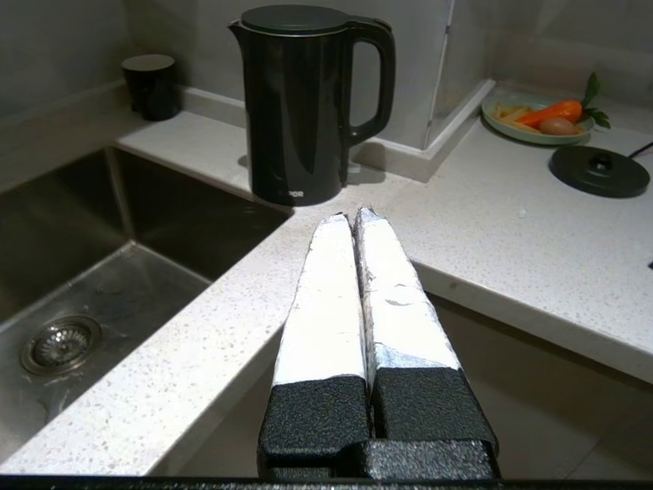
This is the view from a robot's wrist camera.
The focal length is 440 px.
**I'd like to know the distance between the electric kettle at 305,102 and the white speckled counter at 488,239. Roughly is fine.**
approx. 28 cm

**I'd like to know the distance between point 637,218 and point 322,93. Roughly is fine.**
approx. 46 cm

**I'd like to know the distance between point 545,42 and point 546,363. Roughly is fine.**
approx. 62 cm

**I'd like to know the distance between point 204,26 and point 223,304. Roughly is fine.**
approx. 47 cm

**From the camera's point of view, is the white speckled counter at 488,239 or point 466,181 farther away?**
point 466,181

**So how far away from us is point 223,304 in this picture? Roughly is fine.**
approx. 46 cm

